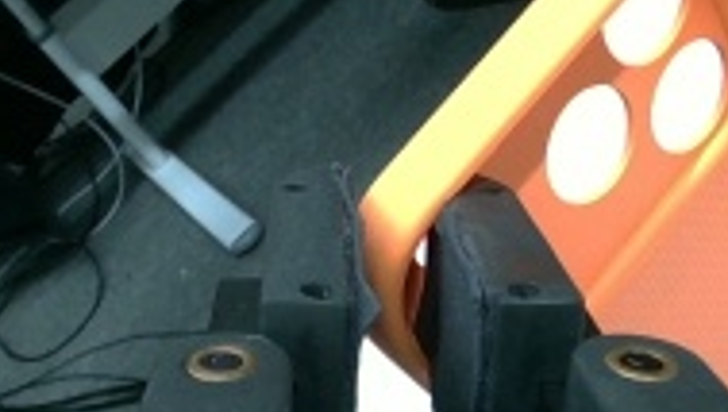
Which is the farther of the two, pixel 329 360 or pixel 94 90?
pixel 94 90

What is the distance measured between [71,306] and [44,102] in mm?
472

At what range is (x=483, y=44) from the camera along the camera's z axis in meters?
1.53

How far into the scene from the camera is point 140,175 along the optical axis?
5.728ft

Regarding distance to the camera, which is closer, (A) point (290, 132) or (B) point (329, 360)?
(B) point (329, 360)

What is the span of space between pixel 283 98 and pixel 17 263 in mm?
660

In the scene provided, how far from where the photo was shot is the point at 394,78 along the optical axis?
5.185 ft

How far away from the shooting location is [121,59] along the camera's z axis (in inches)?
69.60

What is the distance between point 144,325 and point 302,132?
1.521 ft

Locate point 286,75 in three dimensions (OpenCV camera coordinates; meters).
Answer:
(-0.161, -0.270, 1.746)

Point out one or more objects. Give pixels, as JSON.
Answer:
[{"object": "case", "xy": [714, 186]}]

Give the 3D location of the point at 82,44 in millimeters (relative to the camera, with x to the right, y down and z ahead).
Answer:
(-516, -296, 1529)

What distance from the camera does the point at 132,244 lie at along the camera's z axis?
1.60m

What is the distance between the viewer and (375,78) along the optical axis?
1603 millimetres

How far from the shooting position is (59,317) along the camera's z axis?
155.9 cm

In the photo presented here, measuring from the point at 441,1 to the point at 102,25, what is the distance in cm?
78.8

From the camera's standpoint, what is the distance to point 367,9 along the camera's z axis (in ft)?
5.79

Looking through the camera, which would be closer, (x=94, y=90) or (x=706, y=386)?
(x=706, y=386)
